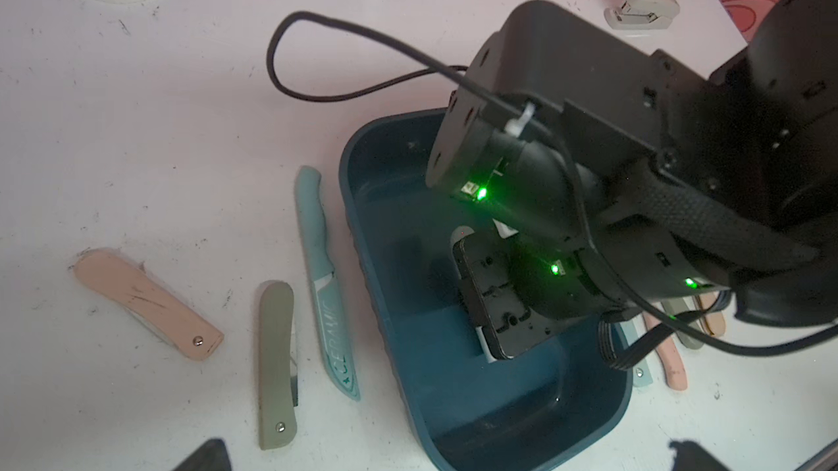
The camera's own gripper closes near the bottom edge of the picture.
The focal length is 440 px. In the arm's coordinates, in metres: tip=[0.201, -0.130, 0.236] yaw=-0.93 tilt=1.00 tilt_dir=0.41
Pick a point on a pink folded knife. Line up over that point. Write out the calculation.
Pink folded knife: at (150, 300)
Where the gripper would land: (328, 466)
Offset right in the image ≈ -0.122 m
Offset up in the image ≈ 0.089 m
Image right, in the arm's axes = (cos(yaw), sin(yaw)) = (cos(-0.93), sin(-0.93)) = (0.598, -0.802)
Image up, in the arm's axes = (-sin(yaw), cos(yaw)) = (0.802, 0.598)
Move = offset right × image right + offset up × image up = -0.122 × (0.598, -0.802) + 0.089 × (0.802, 0.598) = (-0.002, 0.151) m
Goal = tip + move = (0.201, -0.130) + (-0.002, 0.151) = (0.199, 0.021) m
Distance to move = √((-0.002)² + 0.151²) = 0.151 m
Lined up to begin with (within 0.02 m)? 0.151 ≥ 0.02, so no
